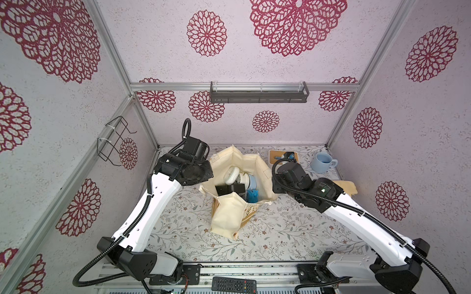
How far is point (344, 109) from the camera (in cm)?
106.2
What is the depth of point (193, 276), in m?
0.749
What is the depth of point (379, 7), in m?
0.718
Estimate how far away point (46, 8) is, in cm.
54.2
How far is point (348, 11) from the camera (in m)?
0.723
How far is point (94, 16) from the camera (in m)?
0.708
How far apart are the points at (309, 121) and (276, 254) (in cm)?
79.7
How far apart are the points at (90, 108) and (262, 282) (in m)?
0.973
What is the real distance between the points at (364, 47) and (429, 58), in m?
0.262
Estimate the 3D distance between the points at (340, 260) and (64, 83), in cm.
107.9
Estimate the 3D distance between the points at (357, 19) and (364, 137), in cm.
53.2
